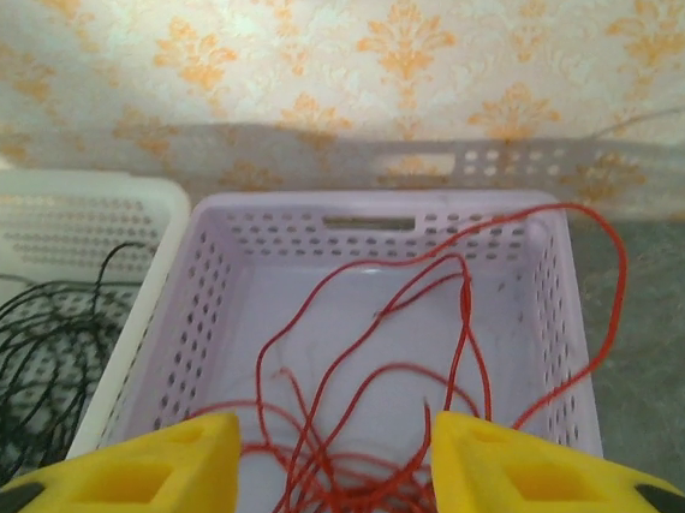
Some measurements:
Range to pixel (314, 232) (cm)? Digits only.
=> 35.6
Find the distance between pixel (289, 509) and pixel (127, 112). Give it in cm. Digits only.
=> 31.2
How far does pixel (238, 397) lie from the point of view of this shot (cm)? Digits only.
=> 34.1
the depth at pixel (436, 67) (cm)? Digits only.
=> 29.9
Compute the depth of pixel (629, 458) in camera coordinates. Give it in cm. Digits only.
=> 28.7
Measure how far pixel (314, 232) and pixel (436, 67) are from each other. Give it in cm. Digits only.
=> 14.2
